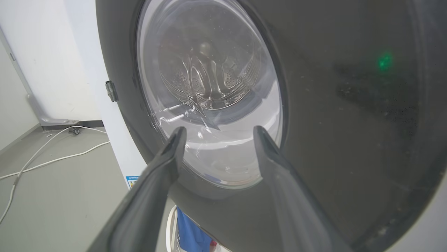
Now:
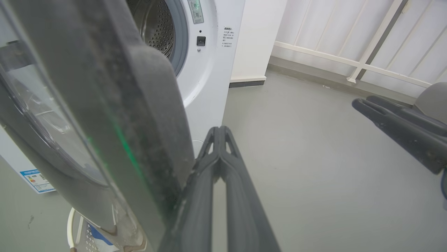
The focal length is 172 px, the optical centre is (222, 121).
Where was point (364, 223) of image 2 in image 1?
out of view
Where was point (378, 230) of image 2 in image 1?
out of view
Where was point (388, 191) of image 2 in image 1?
out of view
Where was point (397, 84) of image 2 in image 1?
out of view
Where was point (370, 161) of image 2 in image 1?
out of view
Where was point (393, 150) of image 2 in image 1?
out of view
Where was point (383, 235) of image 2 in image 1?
out of view
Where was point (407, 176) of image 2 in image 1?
out of view
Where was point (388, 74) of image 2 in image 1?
out of view
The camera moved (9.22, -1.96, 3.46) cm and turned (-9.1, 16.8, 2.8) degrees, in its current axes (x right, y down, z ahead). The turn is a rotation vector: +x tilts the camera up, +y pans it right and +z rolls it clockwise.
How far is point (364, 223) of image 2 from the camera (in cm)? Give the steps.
Same point in image 1: out of view, so can't triangulate
Depth ~ 61.6 cm
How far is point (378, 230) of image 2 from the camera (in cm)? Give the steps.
Same point in image 1: out of view, so can't triangulate
Depth ~ 60.2 cm
